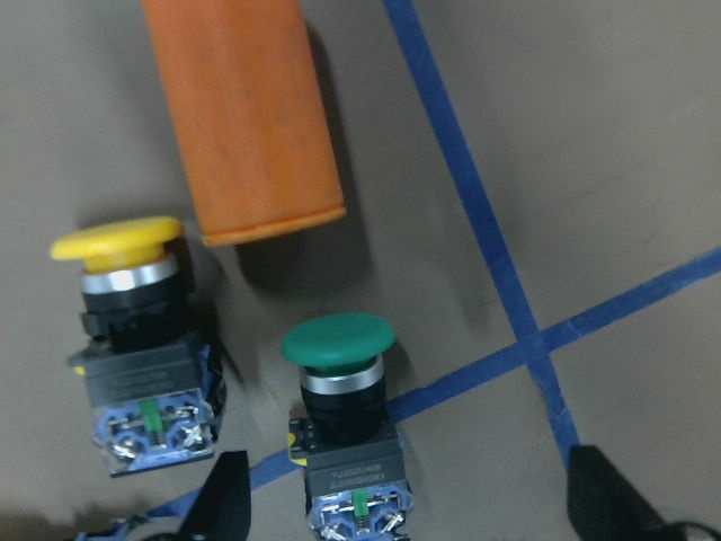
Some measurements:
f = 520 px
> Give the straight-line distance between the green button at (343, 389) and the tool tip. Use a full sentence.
From the fingertips, the distance to the green button at (343, 389) comes to 2.9 cm.
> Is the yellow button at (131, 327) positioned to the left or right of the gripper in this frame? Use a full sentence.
Relative to the end effector, the yellow button at (131, 327) falls on the left.
